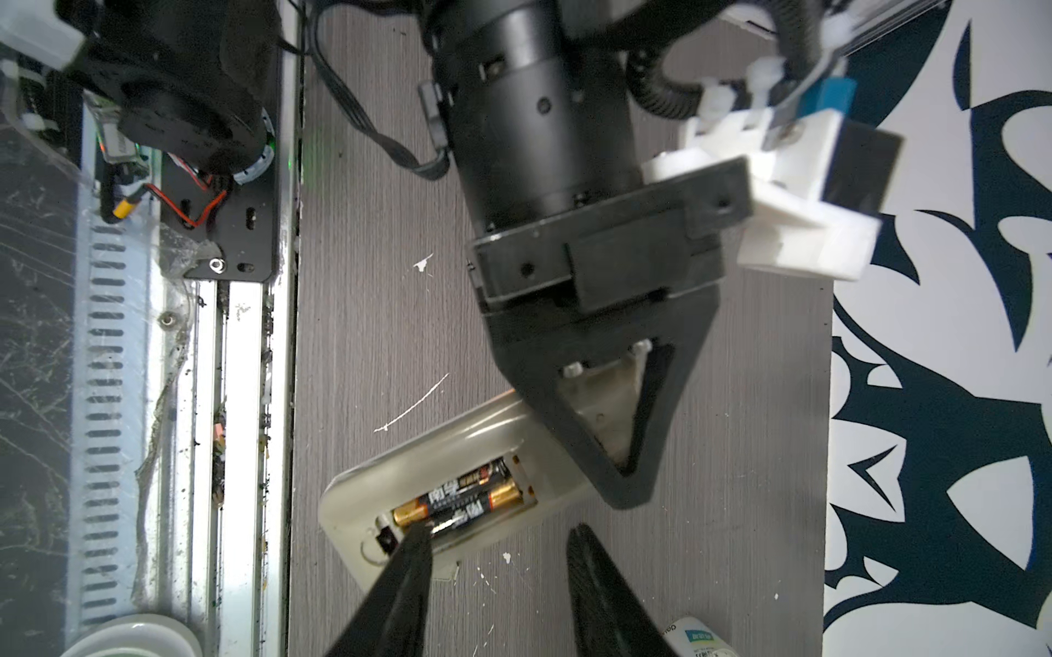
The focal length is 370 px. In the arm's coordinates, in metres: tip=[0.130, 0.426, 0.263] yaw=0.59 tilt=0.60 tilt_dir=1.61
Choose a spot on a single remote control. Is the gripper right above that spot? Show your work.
Single remote control: at (456, 450)
Where the gripper would land: (458, 486)
Error right in the image ≈ -0.002 m
Error up in the image ≈ 0.013 m
Image right, in the arm's axes = (cos(yaw), sin(yaw)) = (cos(0.59), sin(0.59)) = (0.831, 0.556)
Image up, in the arm's axes = (-sin(yaw), cos(yaw)) = (-0.556, 0.831)
Move = error right × image right + error up × image up = -0.002 × (0.831, 0.556) + 0.013 × (-0.556, 0.831) = (-0.009, 0.010) m
New position = tip + move = (0.130, 0.426) + (-0.009, 0.010) = (0.121, 0.436) m
Distance to move = √((-0.009)² + 0.010²) = 0.013 m
Lined up (within 0.02 m)? 0.013 < 0.02, so yes
